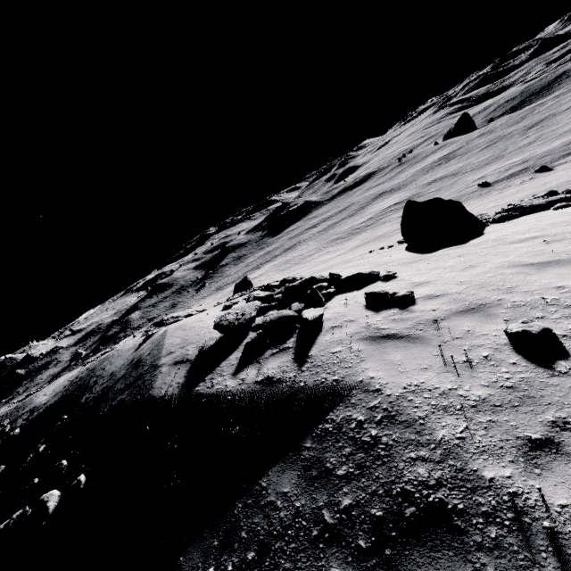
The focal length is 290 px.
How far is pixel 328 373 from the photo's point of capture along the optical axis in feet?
16.6

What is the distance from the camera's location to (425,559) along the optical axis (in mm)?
2539

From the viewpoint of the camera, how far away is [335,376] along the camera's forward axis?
489 cm

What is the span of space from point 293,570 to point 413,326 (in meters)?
4.16

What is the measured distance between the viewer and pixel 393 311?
6496mm

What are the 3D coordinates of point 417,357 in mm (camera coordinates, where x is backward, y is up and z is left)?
(-4652, -1170, -2144)

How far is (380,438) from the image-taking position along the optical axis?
3.64m

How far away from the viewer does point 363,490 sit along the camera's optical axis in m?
3.27

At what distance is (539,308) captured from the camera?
16.1ft

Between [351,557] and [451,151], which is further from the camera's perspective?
[451,151]

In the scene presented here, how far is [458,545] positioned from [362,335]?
3595 mm

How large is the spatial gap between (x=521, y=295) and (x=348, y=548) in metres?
5.25

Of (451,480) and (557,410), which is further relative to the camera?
(557,410)

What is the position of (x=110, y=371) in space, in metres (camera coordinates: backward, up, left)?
(-16.31, -4.92, 10.02)

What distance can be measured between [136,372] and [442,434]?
33.6 ft

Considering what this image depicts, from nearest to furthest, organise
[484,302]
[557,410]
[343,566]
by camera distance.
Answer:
[343,566], [557,410], [484,302]

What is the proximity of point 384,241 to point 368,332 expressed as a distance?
27.4m

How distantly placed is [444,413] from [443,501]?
1.00 m

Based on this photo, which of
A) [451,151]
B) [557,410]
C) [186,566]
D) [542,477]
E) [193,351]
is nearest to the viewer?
[542,477]

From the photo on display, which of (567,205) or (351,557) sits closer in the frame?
(351,557)

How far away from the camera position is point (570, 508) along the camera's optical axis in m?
2.34

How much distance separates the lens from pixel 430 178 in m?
60.5

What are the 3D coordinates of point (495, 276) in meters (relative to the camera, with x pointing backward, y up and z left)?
(-6.61, 0.22, -4.86)
